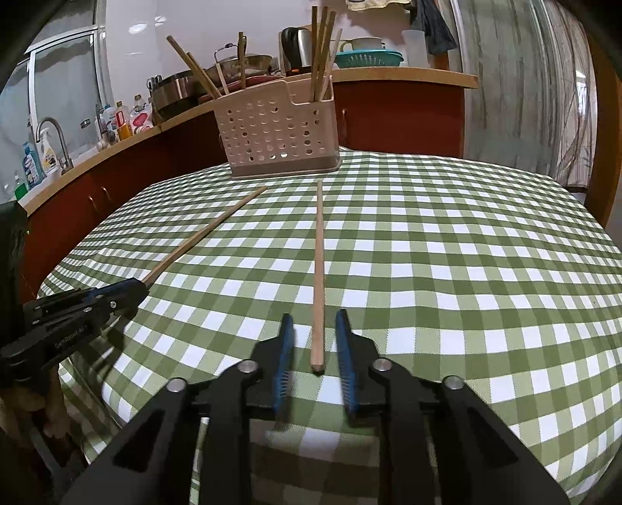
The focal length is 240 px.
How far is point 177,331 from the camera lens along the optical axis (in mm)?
141

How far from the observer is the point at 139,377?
11.1cm

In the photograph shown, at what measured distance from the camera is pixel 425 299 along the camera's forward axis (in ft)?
0.43

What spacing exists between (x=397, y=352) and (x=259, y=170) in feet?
1.10

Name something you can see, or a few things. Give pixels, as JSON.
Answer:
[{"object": "sink tap", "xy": [63, 145]}]

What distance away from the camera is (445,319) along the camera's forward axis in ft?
0.38

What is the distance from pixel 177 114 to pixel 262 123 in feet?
2.91

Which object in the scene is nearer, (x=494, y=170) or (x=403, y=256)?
(x=403, y=256)

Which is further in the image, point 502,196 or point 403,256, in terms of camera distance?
point 502,196

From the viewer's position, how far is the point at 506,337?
0.10 metres

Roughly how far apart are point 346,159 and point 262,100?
6.67 inches

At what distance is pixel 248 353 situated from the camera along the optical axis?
124 millimetres

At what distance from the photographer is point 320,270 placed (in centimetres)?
16.1

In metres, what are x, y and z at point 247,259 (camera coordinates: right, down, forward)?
(-0.053, -0.002, 0.191)

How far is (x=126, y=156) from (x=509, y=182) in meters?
1.12

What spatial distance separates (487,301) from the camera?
0.392 feet

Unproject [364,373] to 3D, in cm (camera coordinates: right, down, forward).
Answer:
(1.9, 4.0, 7.8)

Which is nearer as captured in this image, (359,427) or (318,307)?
(359,427)
